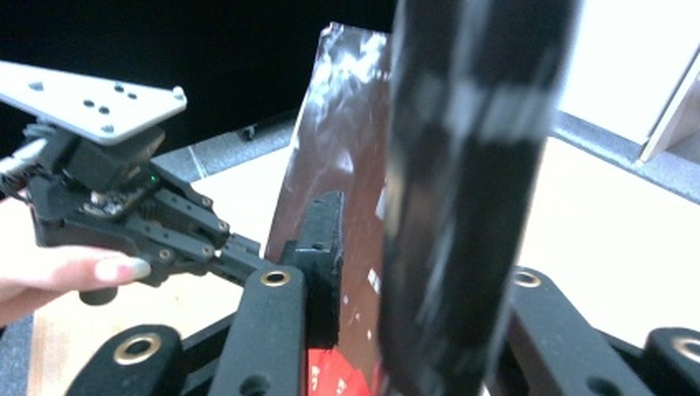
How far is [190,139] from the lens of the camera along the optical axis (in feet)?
4.51

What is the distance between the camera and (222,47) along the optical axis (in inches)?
48.72

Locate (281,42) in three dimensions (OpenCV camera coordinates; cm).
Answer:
(-25.2, -58.4, 133.7)

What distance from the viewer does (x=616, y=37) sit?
122.3 cm

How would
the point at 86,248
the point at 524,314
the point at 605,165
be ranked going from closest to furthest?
1. the point at 524,314
2. the point at 86,248
3. the point at 605,165

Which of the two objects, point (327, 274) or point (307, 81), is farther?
point (307, 81)

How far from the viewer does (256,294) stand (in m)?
0.07

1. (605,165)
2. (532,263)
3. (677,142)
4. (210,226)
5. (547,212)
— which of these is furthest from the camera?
(677,142)

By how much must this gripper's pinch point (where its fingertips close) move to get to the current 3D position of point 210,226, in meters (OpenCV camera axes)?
(-0.094, 0.011, 0.108)

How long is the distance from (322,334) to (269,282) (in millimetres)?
19

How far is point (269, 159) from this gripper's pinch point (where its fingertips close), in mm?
389

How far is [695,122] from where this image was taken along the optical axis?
1.35m

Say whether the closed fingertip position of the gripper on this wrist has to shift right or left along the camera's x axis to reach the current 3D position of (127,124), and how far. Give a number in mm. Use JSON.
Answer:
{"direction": "left", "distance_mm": 117}

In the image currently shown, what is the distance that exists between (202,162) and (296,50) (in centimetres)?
59.9

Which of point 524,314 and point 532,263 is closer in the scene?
point 524,314

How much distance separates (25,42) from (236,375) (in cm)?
133.4

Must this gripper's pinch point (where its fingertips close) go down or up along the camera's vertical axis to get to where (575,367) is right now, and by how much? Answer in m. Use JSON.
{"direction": "down", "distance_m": 0.017}

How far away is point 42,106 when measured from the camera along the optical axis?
158 millimetres

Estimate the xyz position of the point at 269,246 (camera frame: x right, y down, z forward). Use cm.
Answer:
(-4.7, 2.9, 21.5)

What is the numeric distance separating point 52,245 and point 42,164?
0.134 feet

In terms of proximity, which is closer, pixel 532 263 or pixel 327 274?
pixel 327 274

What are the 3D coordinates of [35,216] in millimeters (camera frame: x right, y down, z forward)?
(-152, 9, 172)

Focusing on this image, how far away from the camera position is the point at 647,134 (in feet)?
4.17

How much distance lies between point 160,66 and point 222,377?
135.2 cm

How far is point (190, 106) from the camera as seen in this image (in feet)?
4.26

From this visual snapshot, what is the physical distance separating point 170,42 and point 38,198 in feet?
3.84

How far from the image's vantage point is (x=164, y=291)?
33.3 cm
